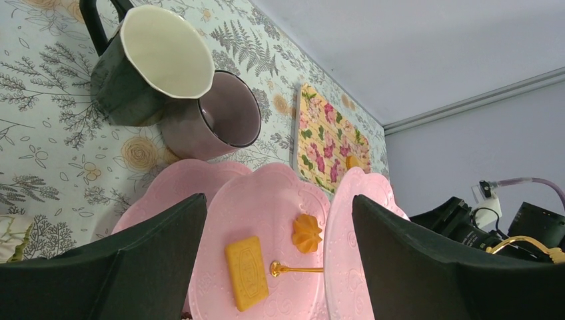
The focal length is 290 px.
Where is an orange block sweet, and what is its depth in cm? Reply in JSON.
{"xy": [244, 256], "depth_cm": 24.4}
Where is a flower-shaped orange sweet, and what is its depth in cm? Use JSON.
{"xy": [306, 239], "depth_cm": 30.3}
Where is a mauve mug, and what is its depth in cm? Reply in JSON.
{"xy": [193, 131], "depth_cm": 29.8}
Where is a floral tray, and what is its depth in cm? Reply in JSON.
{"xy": [330, 140], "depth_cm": 63.8}
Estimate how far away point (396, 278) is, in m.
0.093
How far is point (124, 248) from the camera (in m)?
0.077
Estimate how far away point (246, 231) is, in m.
0.259
